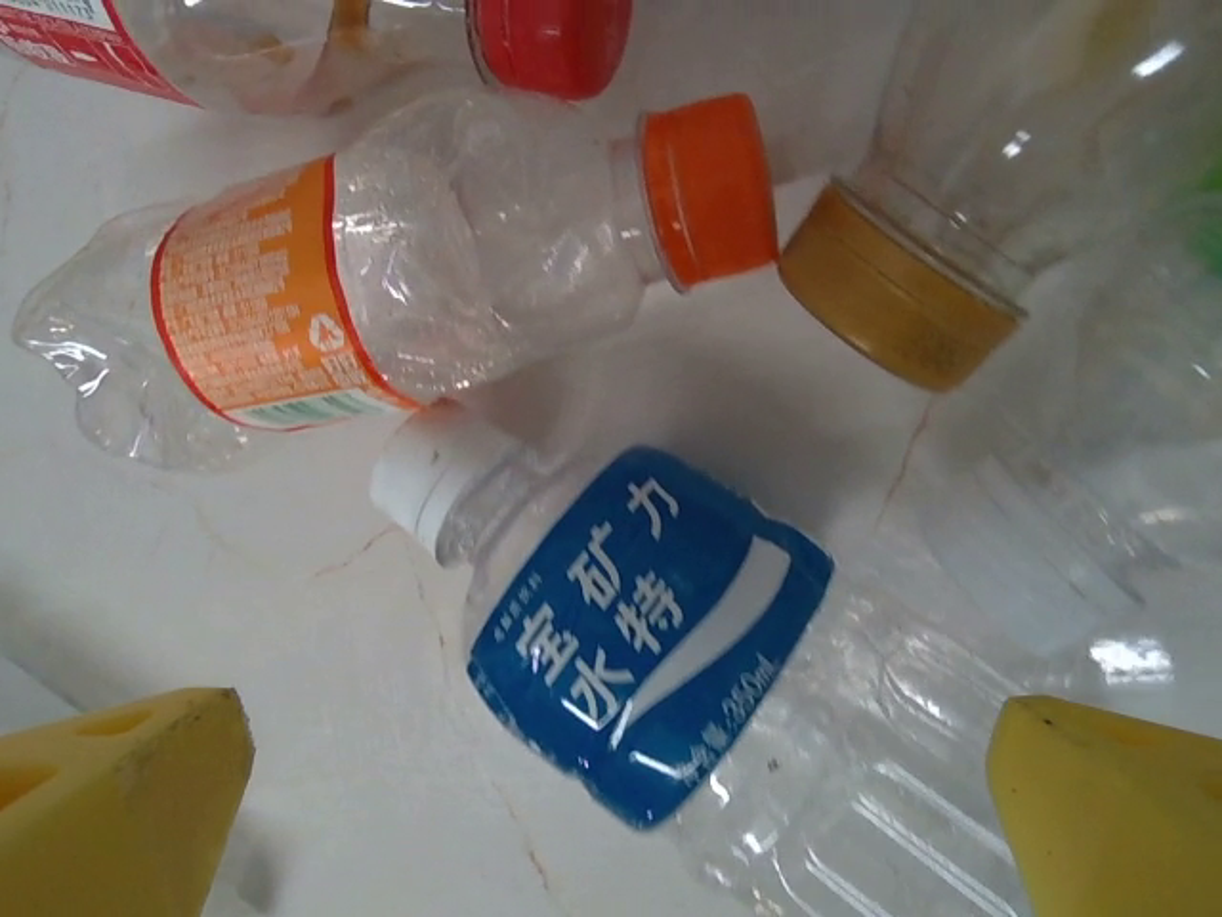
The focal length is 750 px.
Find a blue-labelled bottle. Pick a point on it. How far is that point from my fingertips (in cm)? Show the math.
Where the fingertips would meet: pixel (618, 727), depth: about 9.4 cm
Blue-labelled bottle: pixel (650, 660), depth: about 13.6 cm
Ahead = object depth - fingertip depth = 13.6 - 9.4 = 4.2 cm
Right of the fingertips: about 0.6 cm
Down from the fingertips: about 0.3 cm
Distance = sqrt(ahead^2 + right^2 + down^2) = sqrt(4.2^2 + 0.6^2 + 0.3^2) = 4.3 cm
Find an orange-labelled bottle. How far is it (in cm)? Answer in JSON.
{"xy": [382, 287], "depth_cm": 13.1}
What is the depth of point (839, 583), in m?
0.172
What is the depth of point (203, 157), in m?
0.199
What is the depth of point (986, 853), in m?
0.176
